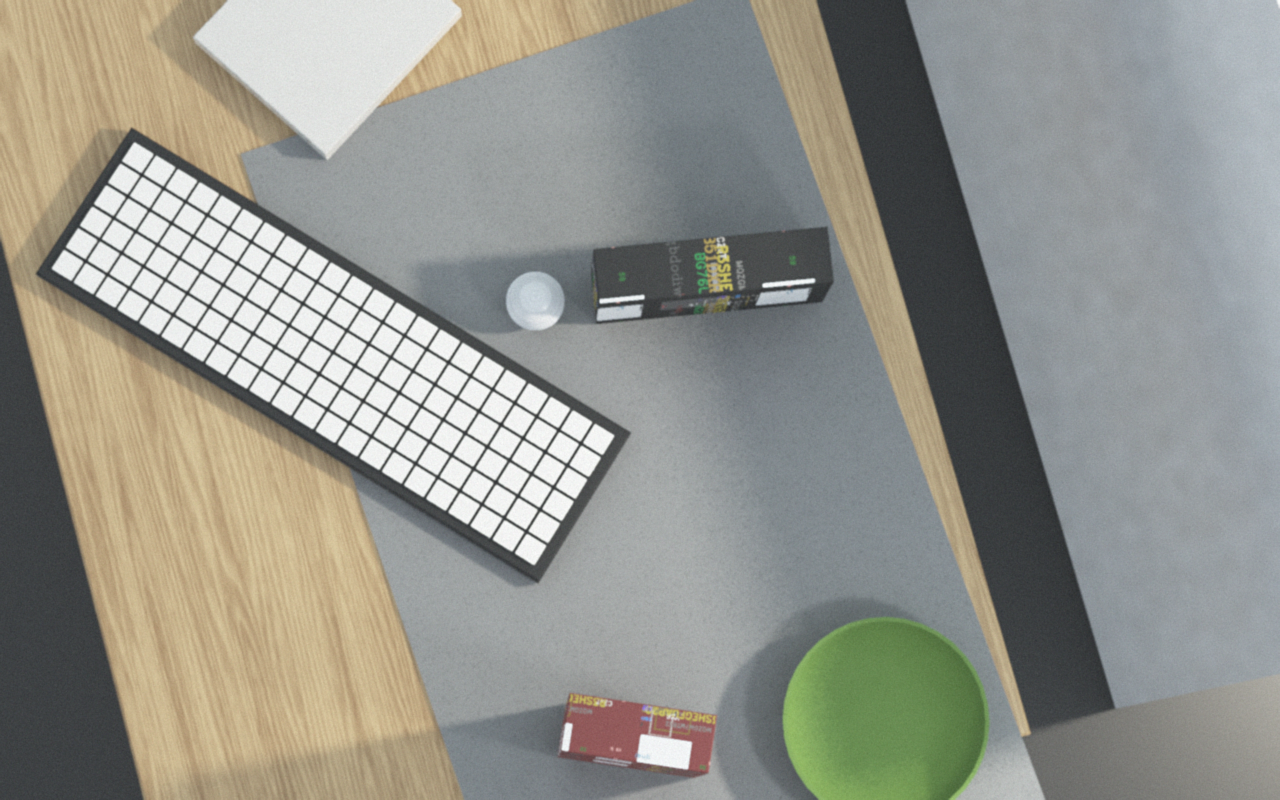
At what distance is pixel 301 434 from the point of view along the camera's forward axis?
2263 millimetres

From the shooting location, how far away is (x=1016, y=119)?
287.2 centimetres

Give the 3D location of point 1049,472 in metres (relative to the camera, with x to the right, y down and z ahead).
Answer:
(0.418, 0.074, 3.159)

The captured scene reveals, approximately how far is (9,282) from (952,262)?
38.16 inches

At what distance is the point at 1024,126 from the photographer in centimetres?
284.6

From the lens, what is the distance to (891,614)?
2.27 meters

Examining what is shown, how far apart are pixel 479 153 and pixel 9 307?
1003mm

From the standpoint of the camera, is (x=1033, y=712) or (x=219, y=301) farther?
(x=1033, y=712)

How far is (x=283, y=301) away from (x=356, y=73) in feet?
0.59

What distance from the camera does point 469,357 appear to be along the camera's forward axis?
227.2 centimetres

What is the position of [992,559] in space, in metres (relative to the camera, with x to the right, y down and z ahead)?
(0.360, 0.163, 3.164)

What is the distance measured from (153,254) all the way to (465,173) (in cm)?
23.8

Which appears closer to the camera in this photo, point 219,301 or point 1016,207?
point 219,301

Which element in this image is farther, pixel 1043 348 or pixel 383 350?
pixel 1043 348

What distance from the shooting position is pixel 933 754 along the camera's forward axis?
2.25 meters

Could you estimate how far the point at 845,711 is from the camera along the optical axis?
7.413 ft

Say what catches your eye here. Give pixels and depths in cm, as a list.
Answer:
- box [637, 736]: 208.0 cm

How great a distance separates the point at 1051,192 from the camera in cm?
280.9
